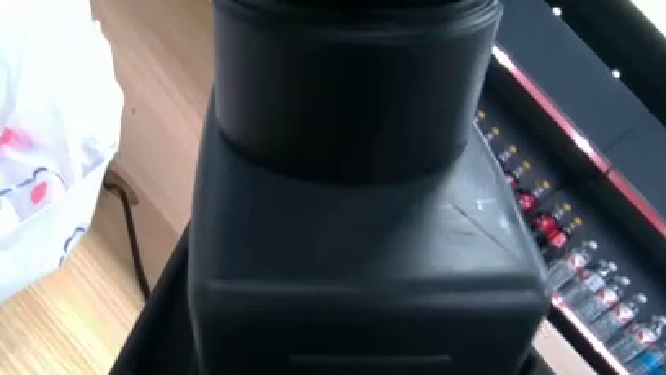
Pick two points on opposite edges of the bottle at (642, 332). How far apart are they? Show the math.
Actual span ≈ 21.4 cm
Edge pixels: (617, 358), (658, 317)
Apparent span = √((658 − 617)² + (358 − 317)²) = 58 px
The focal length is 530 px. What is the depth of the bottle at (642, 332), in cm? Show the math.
Distance = focal length × actual span / apparent span = 530 × 21.4 / 58 = 195.6 cm
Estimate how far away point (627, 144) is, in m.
1.977
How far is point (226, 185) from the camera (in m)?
0.064
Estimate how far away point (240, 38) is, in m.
0.058
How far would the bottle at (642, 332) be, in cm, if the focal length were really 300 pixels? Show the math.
Distance = focal length × actual span / apparent span = 300 × 21.4 / 58 = 110.7 cm
